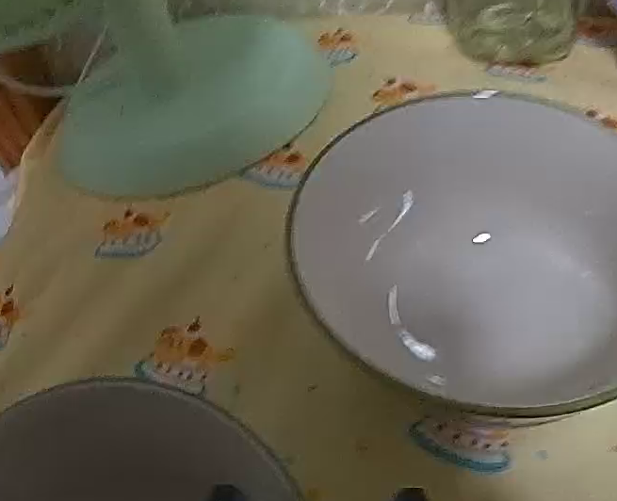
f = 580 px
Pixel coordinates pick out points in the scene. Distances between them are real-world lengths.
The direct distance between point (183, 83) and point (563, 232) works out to 23 cm.
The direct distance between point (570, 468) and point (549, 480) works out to 1 cm.
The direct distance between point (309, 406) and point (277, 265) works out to 7 cm.
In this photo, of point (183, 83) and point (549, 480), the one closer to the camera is point (549, 480).
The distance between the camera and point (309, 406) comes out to 21 cm.
